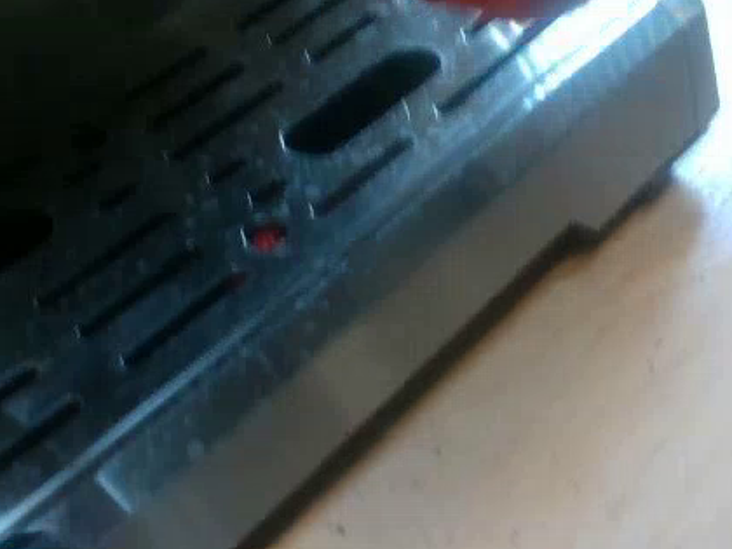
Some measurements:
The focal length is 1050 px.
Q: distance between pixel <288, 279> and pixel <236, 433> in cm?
~4.1 centimetres

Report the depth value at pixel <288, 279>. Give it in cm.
~24.8 centimetres

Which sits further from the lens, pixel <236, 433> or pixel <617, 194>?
pixel <617, 194>

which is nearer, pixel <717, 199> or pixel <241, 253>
pixel <241, 253>

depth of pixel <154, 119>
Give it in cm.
~29.8 centimetres

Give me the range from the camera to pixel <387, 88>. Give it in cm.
~30.2 centimetres

